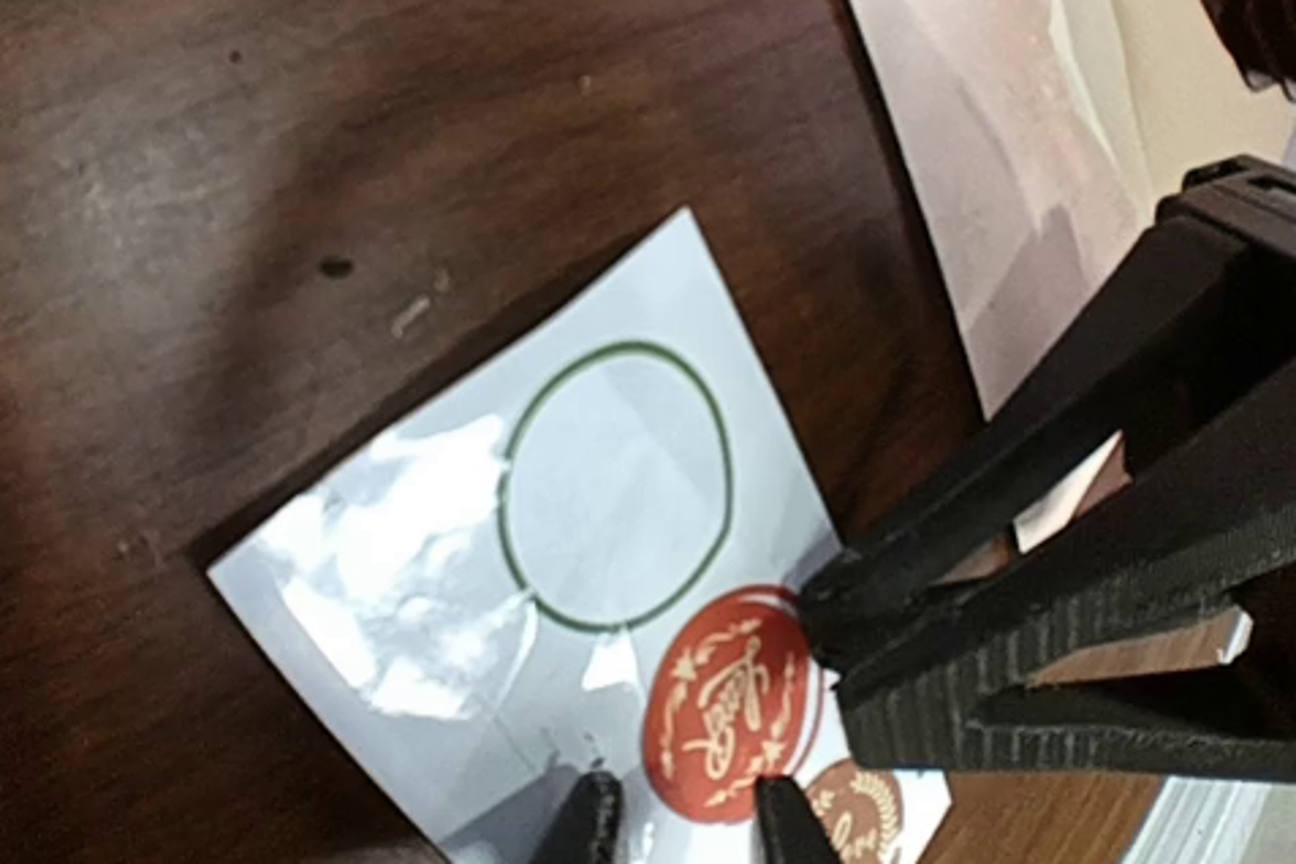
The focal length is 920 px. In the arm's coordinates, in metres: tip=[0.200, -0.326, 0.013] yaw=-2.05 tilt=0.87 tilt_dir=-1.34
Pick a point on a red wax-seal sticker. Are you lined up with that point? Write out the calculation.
Red wax-seal sticker: at (737, 694)
Going straight down, the gripper lands at: (642, 793)
Error right in the picture ≈ 0.015 m
Error up in the picture ≈ 0.010 m
Picture right, in the arm's axes = (cos(yaw), sin(yaw)) = (cos(-2.05), sin(-2.05)) = (-0.461, -0.887)
Picture up, in the arm's axes = (-sin(yaw), cos(yaw)) = (0.887, -0.461)
Move = error right × picture right + error up × picture up = 0.015 × (-0.461, -0.887) + 0.010 × (0.887, -0.461) = (0.002, -0.018) m
Target = tip + move = (0.200, -0.326) + (0.002, -0.018) = (0.202, -0.344) m
Distance to move = √(0.002² + (-0.018)²) = 0.018 m
Lined up (within 0.02 m)? 0.018 < 0.02, so yes
